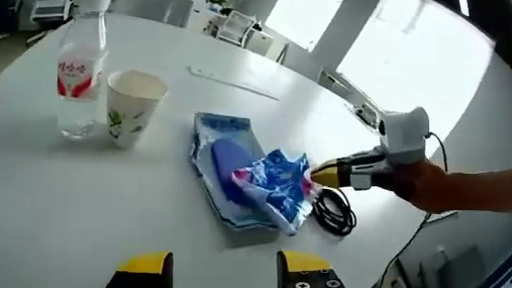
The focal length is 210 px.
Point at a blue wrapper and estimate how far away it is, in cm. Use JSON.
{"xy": [276, 182], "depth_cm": 28.1}
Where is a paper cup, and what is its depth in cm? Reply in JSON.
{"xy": [130, 86], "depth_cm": 23.4}
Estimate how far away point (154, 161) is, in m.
0.255
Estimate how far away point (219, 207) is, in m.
0.230
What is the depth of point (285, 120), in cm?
53.9
